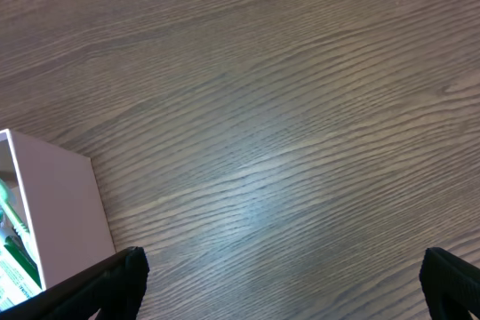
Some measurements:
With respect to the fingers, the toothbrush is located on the left.
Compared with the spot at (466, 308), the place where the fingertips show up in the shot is higher.
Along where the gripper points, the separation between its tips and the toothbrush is 14.4 cm.
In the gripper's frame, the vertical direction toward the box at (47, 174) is down.
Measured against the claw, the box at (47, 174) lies left.
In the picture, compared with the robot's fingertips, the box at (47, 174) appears higher.
